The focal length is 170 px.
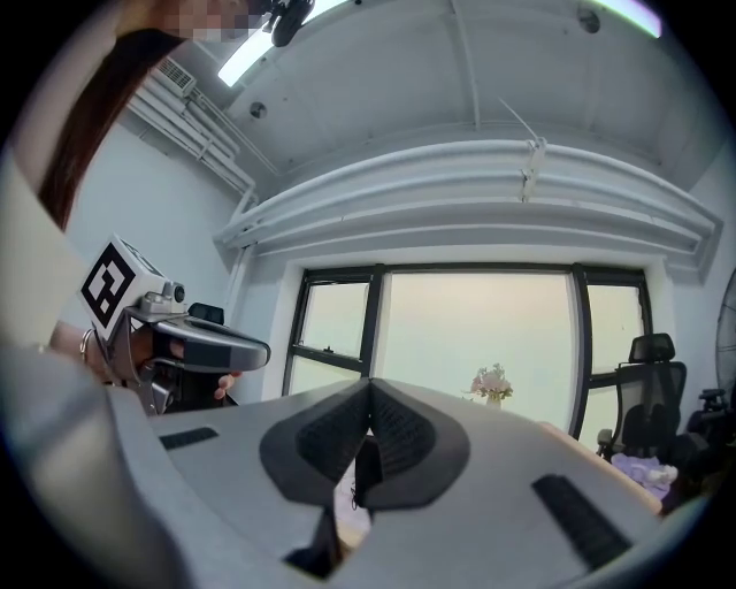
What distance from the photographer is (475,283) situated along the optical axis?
1.286 m

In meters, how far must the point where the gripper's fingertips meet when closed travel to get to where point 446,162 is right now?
1.021

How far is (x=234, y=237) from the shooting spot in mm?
1749

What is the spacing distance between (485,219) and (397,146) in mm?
1212

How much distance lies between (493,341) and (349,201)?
1452 millimetres

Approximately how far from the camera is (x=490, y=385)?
577mm

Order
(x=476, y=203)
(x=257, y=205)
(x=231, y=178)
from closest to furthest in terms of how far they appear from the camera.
(x=476, y=203), (x=231, y=178), (x=257, y=205)

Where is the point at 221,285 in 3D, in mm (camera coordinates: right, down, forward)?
(-1939, -109, 1834)

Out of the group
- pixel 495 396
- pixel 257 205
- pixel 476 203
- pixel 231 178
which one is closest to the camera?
pixel 495 396

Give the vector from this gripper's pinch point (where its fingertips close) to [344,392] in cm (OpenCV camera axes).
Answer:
(-0.8, 0.3, -1.7)

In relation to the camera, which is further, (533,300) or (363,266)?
(363,266)

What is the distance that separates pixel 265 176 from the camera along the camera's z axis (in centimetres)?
207.6

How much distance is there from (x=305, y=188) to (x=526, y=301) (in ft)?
5.974

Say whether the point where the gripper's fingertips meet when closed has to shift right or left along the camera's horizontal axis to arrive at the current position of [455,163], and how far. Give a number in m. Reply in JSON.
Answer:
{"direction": "right", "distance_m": 0.439}

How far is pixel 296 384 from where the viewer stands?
1.661 metres

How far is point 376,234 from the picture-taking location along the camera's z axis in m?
1.360

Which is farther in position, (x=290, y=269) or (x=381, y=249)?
(x=290, y=269)

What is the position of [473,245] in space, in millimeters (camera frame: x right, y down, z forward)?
(677, -325, 1041)

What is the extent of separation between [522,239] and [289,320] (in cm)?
216.9

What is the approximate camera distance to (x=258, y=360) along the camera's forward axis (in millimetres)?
139

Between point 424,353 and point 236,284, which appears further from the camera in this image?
point 236,284

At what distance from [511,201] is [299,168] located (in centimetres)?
261.5

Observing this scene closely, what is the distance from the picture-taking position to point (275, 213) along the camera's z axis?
125.7 cm

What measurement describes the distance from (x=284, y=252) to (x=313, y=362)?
125.5 centimetres

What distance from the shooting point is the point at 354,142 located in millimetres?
1704

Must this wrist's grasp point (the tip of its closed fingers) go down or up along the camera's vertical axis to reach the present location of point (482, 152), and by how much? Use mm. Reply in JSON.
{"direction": "up", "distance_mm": 739}

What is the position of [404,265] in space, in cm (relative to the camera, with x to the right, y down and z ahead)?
(29.1, -26.0, 152.3)
